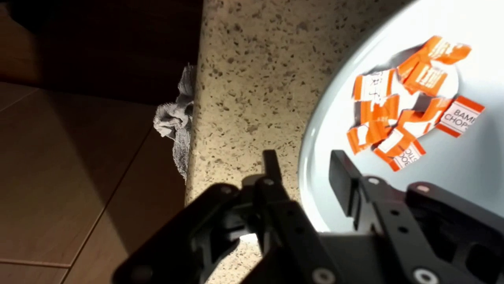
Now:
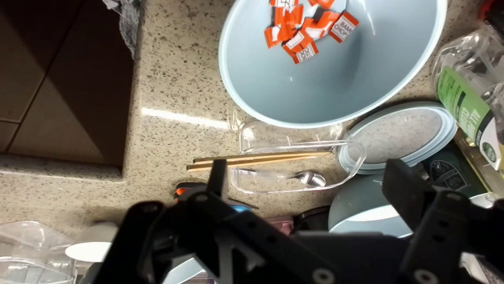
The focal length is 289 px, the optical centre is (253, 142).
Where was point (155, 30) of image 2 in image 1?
[209, 153]
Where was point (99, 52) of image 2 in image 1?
[158, 179]
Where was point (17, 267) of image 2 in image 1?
out of view
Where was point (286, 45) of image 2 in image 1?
[379, 148]
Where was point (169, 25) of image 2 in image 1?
[225, 145]
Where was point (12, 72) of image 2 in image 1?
[74, 210]
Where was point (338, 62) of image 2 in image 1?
[458, 162]
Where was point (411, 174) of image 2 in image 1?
on the gripper
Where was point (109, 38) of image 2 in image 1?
[169, 164]
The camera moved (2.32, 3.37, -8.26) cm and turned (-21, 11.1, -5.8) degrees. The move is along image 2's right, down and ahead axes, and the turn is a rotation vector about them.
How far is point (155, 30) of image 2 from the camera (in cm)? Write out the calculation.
Match in image 1: (209, 153)
Lens distortion: small
Corrected for the turn = (209, 153) rotated by (21, -11.1, 5.8) degrees = (149, 33)
Parallax in x = 149 - 155 = -6 px, too small to triangulate
Depth ~ 29.5 cm
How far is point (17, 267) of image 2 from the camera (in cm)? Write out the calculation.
Match in image 1: out of view, so can't triangulate
Depth ~ 71.0 cm
